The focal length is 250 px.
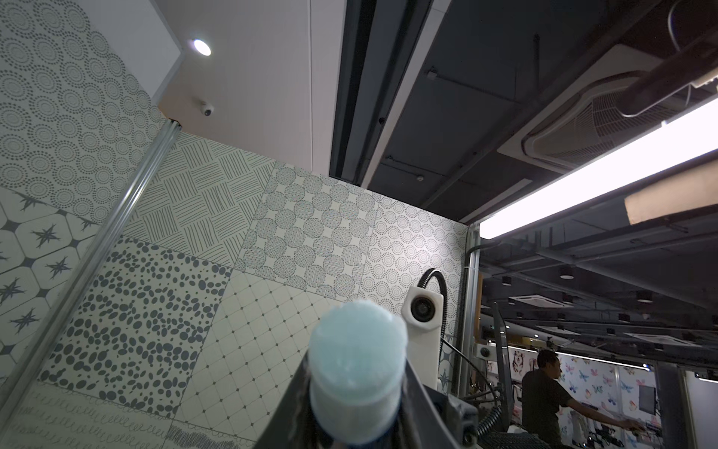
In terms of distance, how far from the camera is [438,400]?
198mm

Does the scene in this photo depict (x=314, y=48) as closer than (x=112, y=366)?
No

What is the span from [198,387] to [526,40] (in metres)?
2.971

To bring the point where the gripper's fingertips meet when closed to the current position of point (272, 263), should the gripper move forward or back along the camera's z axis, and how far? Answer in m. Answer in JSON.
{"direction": "forward", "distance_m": 0.638}

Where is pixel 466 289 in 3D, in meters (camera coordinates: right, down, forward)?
(0.353, 0.207, 0.787)

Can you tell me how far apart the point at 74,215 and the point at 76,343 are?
294 millimetres

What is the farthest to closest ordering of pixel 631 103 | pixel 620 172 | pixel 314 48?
pixel 314 48, pixel 620 172, pixel 631 103

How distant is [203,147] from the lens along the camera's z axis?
0.826 m

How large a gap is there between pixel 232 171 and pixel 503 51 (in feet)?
8.488

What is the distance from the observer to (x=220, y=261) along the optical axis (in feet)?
2.350

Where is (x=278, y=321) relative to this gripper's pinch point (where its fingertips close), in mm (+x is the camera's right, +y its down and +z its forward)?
(-205, 213, 591)

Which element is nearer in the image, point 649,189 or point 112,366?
point 649,189

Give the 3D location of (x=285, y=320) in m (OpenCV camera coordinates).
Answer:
(-0.187, 0.262, 0.690)

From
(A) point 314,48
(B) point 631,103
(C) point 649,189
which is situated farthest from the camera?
(A) point 314,48

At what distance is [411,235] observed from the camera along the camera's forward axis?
833 mm

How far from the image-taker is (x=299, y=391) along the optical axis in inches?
2.85

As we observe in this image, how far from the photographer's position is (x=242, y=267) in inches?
28.29

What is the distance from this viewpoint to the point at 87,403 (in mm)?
581

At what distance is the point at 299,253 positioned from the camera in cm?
75.5

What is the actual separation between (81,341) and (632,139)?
4.015 feet

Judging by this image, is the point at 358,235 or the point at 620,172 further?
the point at 358,235

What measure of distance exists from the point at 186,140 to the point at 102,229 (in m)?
0.332

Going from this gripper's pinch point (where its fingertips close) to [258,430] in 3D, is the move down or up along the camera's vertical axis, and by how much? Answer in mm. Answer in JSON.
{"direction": "down", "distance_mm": 428}

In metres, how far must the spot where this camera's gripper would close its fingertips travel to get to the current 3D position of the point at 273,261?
0.686

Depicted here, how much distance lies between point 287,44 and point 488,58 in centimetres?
182.7

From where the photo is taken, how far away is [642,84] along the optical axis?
314 millimetres

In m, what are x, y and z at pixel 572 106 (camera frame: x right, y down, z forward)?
(1.474, -0.709, 1.697)
